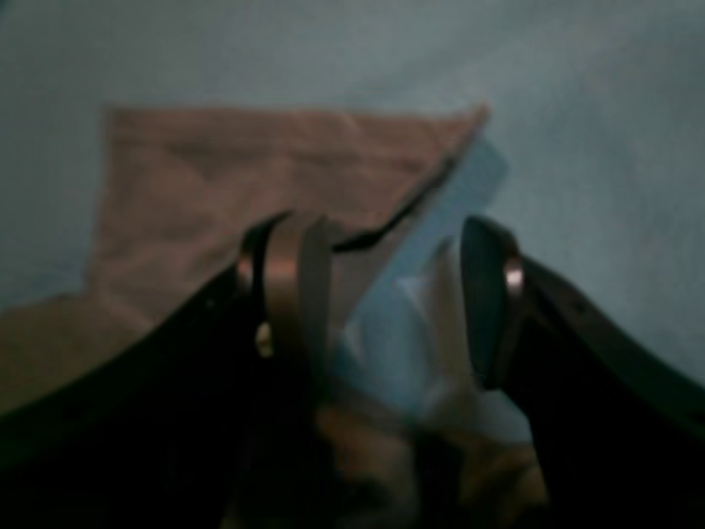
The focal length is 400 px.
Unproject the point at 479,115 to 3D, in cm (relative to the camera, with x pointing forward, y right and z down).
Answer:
(11.6, 3.8, -4.4)

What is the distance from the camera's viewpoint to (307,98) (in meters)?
0.14

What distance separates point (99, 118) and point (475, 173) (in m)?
0.17

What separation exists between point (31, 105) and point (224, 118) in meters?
0.13

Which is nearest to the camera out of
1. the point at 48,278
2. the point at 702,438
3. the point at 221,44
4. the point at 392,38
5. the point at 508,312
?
the point at 702,438

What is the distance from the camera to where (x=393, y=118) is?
129 millimetres

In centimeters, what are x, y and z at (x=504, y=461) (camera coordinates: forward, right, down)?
(12.0, 4.7, 6.1)

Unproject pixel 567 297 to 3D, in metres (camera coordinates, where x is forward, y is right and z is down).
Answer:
(0.074, 0.042, 0.006)

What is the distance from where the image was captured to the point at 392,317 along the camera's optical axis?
137mm

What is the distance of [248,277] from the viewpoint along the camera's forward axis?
0.09 m

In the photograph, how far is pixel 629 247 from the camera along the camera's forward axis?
0.332ft

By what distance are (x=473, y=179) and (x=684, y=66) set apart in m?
0.06

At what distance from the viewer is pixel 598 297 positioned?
0.11 metres

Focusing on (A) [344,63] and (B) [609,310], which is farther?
(A) [344,63]

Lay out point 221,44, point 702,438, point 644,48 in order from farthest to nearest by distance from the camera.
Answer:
1. point 221,44
2. point 644,48
3. point 702,438

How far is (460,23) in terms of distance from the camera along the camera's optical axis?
0.383 ft

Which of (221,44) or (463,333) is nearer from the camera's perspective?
(463,333)

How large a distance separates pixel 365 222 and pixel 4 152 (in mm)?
228

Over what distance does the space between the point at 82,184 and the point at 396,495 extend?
0.20m

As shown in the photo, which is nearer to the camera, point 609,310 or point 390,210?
point 609,310

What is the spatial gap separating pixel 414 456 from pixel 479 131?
105 mm

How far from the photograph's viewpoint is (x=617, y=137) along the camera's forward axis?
3.96 inches

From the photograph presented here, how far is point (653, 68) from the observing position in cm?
9.6
